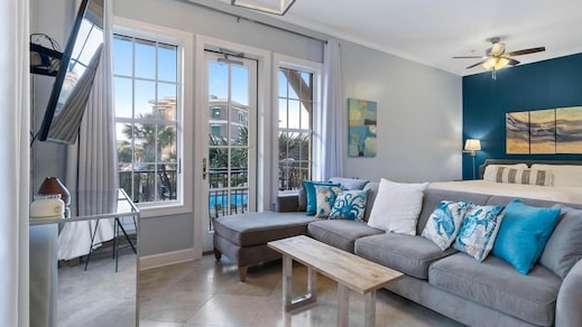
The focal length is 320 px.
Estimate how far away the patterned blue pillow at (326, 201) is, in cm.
348.2
